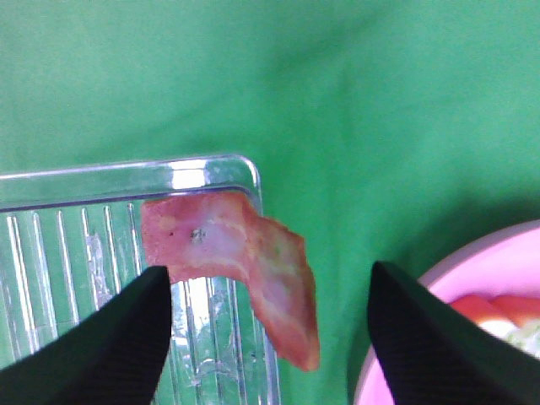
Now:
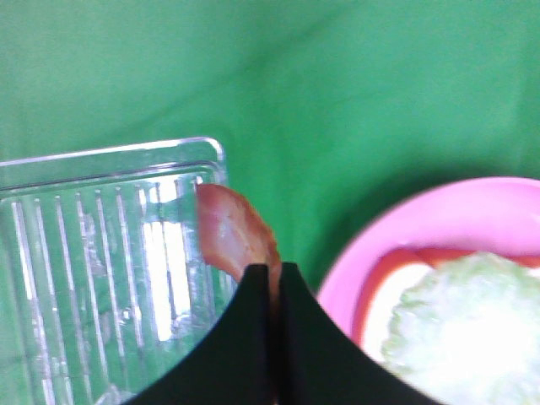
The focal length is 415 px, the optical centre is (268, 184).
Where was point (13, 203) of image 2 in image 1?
[8, 218]
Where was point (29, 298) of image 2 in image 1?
[27, 329]
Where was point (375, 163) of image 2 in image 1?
[441, 187]
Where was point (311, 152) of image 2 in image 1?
[363, 171]
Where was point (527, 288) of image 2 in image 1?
out of view
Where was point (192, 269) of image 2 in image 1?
[216, 305]
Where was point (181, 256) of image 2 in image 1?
[204, 290]
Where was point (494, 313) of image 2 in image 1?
out of view
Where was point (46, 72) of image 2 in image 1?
[52, 67]
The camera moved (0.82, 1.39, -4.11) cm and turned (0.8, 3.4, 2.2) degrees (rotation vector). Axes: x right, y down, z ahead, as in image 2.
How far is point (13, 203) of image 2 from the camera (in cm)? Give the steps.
Same point in image 1: (8, 218)
Lens distortion: small
With the camera's turn undone = (8, 218) rotated by (-0.8, -3.4, -2.2) degrees = (-26, 236)
Shift in x = -26 − 13 = -39 px
Pixels from centre = -26 − 268 = -294 px
Depth = (focal length × move right − pixels from centre × move ahead) / shift = (415 × 0.82 − (-294) × (-4.11)) / (-39) = (340.3 − 1208.34) / (-39) = -868.04 / (-39) = 22.3 cm
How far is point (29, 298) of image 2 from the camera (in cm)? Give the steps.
Same point in image 1: (27, 329)
Lens distortion: small
With the camera's turn undone = (27, 329) rotated by (-0.8, -3.4, -2.2) degrees = (-2, 351)
Shift in y = 351 − 298 = 53 px
Pixels from centre = 351 − 184 = 167 px
Depth = (focal length × move down − pixels from centre × move ahead) / shift = (415 × 1.39 − 167 × (-4.11)) / 53 = (576.85 − (-686.37)) / 53 = 1263.22 / 53 = 23.8 cm
